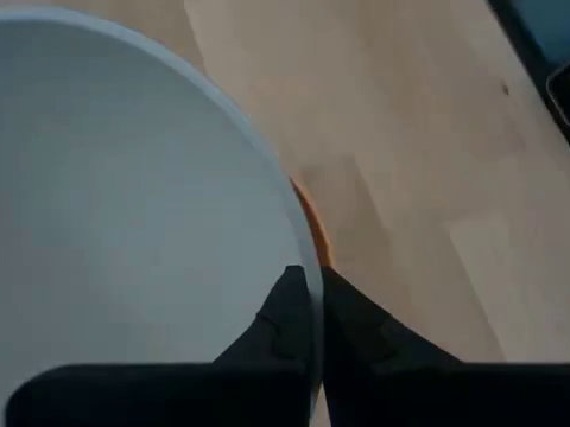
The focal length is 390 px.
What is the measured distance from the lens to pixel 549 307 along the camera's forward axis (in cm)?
26.6

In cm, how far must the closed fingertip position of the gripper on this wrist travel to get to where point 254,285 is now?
2.4

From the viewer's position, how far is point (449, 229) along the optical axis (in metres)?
0.28

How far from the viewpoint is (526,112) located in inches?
11.99

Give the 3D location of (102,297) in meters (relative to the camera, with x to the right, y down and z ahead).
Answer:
(-0.070, 0.032, 0.145)

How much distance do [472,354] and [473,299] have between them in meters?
0.04

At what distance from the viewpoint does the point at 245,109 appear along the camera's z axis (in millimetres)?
309

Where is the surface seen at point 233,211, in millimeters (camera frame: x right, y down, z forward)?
(-16, -1, 122)

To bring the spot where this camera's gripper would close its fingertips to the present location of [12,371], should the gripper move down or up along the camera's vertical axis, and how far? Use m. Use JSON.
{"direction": "down", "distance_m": 0.040}

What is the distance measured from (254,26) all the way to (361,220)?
190 millimetres

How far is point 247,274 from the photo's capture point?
0.12 m

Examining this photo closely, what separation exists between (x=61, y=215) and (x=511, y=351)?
28.0 cm

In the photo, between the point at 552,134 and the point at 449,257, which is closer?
the point at 449,257

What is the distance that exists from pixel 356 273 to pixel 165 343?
0.537 feet

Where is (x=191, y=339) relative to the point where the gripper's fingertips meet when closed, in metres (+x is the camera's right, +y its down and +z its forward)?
(-0.043, 0.025, 0.028)

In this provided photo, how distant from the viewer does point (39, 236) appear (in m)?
0.14

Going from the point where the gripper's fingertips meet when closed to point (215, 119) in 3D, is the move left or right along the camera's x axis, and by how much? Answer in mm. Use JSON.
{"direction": "left", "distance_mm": 29}

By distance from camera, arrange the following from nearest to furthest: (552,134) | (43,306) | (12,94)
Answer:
1. (12,94)
2. (43,306)
3. (552,134)

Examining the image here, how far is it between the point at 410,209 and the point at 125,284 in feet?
0.69

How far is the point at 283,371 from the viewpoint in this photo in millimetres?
35

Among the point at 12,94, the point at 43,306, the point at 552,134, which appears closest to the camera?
the point at 12,94

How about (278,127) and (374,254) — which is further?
(278,127)

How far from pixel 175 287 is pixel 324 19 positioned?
0.28m

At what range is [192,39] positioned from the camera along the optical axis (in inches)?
12.86

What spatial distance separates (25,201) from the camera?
0.452 feet

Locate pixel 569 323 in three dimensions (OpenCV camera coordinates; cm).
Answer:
(19.6, 7.6, 26.3)

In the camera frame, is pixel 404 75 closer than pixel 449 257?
No
